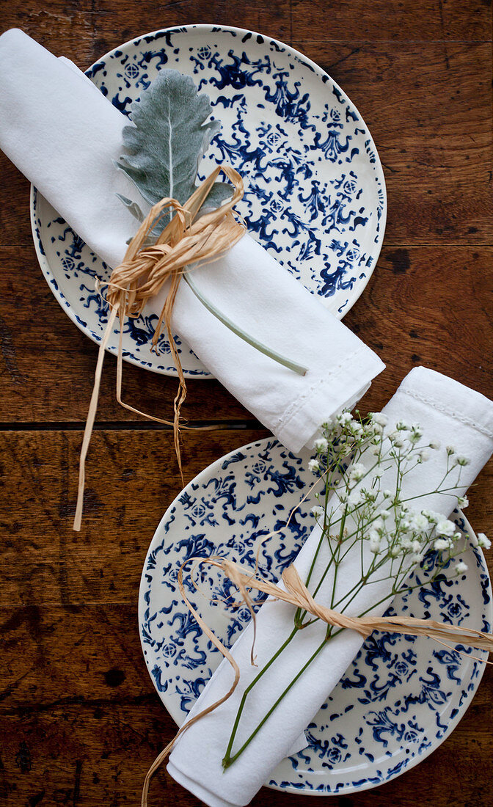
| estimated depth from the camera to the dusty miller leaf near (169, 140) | 425 millimetres. |
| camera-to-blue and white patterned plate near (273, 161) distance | 474 millimetres. |
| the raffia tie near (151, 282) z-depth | 419 millimetres. |
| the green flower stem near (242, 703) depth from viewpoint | 404 millimetres. |
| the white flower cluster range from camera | 417 millimetres. |
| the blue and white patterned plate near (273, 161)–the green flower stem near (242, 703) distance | 338 millimetres. |
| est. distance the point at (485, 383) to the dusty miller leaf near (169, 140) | 258 millimetres. |
